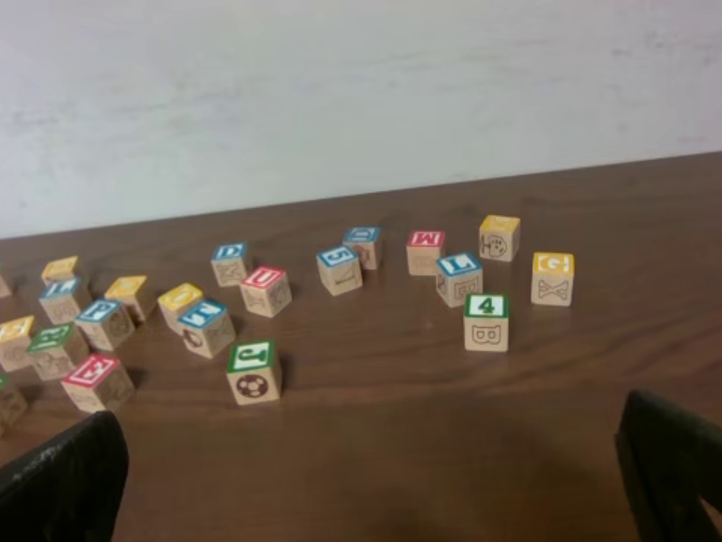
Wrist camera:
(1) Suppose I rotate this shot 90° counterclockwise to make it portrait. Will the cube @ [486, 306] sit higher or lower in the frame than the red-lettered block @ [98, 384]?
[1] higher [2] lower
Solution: 1
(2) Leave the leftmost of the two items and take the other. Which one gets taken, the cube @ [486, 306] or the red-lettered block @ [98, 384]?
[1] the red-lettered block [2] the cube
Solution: 2
